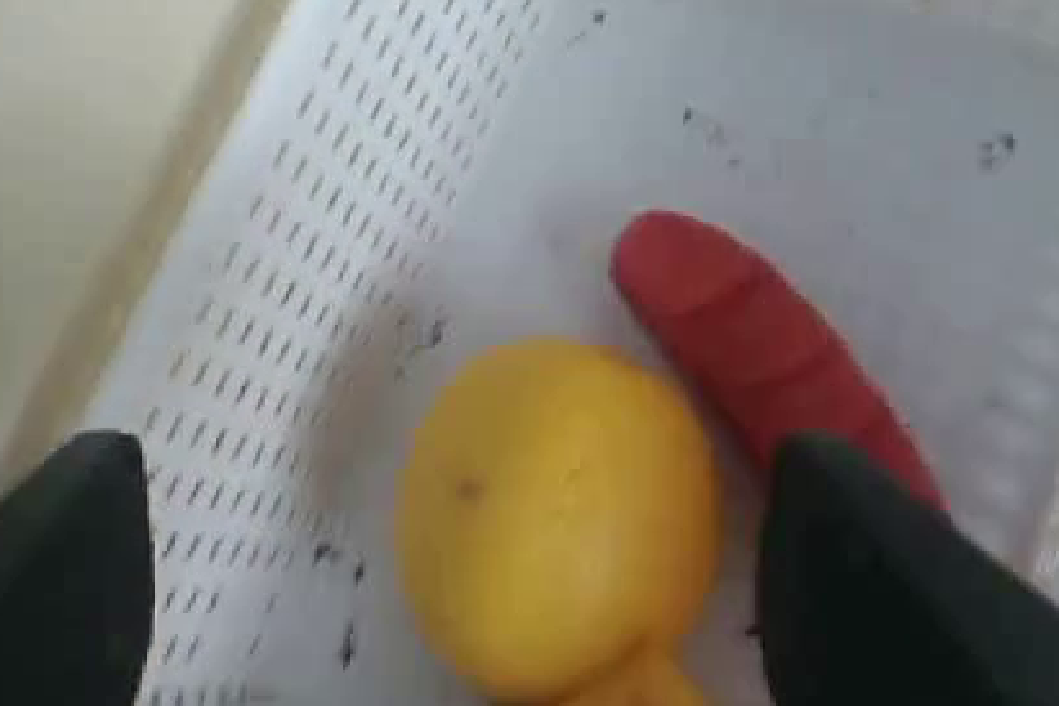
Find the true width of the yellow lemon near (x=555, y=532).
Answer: 2.2 in wide.
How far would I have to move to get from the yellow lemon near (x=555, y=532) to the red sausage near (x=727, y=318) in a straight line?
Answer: They're about 2.2 in apart.
